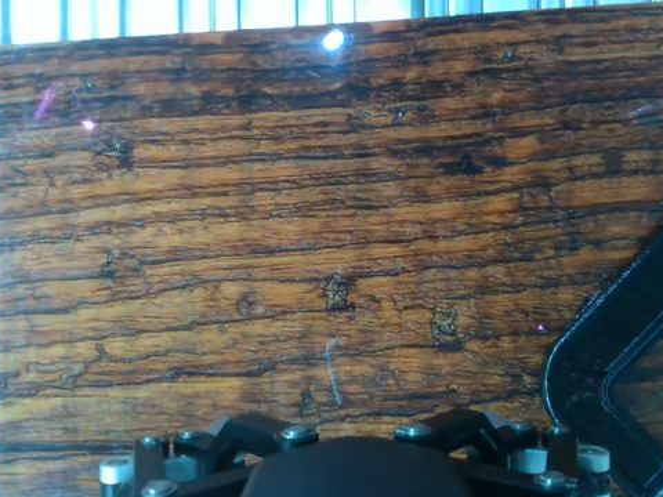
How far off is the spot at pixel (47, 87) from whoever took this picture (metres)?
0.432 metres
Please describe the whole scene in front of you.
A brown wooden surface with dark, rough grain and a few scuffs fills most of the view, with a bright spot of light near the top. A smooth black angled object comes in from the right, and the black and metal parts of my gripper show along the bottom. Beyond the far edge of the wood there is a pale, bright area with vertical lines.
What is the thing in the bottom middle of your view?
Part of my own gripper
Estimate the real-world distance between the point at (641, 298) and the spot at pixel (7, 90). Use metres.
0.446 metres
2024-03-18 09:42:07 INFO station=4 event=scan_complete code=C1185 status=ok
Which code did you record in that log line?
C1185
Along the viewing direction, how far away is the spot at pixel (76, 247) (metres)?
0.432 metres
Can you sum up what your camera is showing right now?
I see a worn, glossy brown wooden surface with dark grain, part of my gripper at the bottom and a black object at the right edge.
